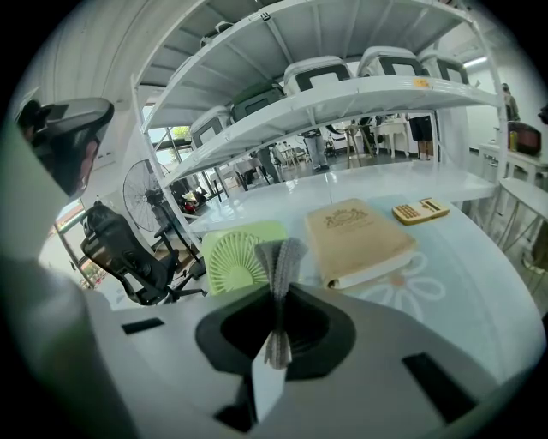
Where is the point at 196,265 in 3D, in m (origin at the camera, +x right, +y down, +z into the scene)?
(-1.095, 0.645, 1.492)

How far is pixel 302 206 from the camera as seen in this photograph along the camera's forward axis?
0.535m

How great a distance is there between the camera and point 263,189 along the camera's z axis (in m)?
1.124

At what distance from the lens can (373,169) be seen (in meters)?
0.723

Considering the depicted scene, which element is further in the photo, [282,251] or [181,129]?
[181,129]

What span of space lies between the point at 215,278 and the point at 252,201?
2.394 ft

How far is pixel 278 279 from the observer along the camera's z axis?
0.087 meters

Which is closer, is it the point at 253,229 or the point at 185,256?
the point at 253,229

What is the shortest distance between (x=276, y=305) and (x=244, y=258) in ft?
0.254

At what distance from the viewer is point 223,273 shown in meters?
0.160

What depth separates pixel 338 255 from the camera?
0.189m

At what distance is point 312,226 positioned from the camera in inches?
11.29

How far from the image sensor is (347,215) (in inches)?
10.69

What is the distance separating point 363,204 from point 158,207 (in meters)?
1.755

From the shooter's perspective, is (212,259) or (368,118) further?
(368,118)

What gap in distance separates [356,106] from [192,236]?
1.373 metres

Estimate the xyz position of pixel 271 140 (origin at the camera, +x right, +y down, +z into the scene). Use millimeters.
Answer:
(-60, -610, 933)
